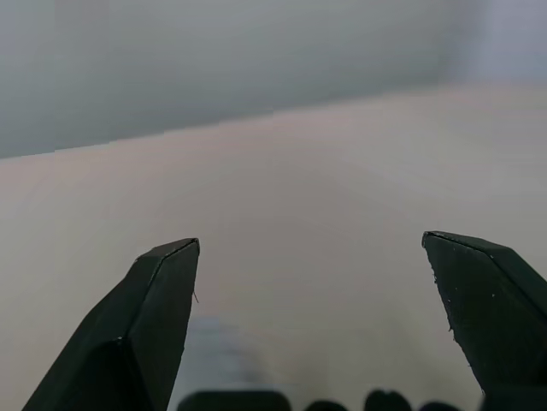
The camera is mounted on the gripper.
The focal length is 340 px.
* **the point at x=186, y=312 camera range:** 9.2 cm
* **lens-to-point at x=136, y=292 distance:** 6.6 cm
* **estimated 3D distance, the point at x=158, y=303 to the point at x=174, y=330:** 1.2 cm
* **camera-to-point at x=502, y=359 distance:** 6.8 cm
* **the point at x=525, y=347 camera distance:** 6.4 cm
